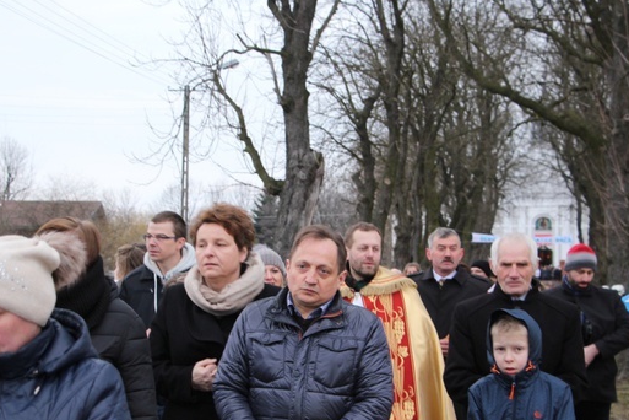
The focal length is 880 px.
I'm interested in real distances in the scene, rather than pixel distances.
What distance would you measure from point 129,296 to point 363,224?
172 cm

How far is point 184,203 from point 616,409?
1509 cm

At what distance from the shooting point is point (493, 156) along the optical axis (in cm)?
3349

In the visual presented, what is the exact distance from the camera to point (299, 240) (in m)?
4.10

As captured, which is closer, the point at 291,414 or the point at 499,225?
the point at 291,414

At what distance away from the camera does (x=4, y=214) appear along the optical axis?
43905mm

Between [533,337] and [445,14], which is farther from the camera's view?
[445,14]

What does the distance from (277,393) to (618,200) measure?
1364cm

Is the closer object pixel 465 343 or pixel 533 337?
pixel 533 337

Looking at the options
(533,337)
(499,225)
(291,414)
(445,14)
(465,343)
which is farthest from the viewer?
(499,225)

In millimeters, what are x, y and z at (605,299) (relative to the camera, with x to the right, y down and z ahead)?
(2323, 715, 7152)

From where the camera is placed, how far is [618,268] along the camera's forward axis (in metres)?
16.7

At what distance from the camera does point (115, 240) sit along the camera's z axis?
176ft

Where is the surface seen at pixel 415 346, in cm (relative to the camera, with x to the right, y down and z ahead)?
(60, 82, 528)

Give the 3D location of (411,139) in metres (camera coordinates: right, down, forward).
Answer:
(3.05, -2.22, 28.07)

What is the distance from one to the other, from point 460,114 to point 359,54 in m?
6.97

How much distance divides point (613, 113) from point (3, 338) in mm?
15311

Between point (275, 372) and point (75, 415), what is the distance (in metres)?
1.30

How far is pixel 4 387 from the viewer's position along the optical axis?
252 cm

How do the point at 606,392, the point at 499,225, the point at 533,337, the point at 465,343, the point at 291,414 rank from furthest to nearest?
1. the point at 499,225
2. the point at 606,392
3. the point at 465,343
4. the point at 533,337
5. the point at 291,414

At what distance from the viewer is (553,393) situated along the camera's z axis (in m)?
4.25

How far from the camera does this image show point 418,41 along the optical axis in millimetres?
24217

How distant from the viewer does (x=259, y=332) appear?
12.5ft
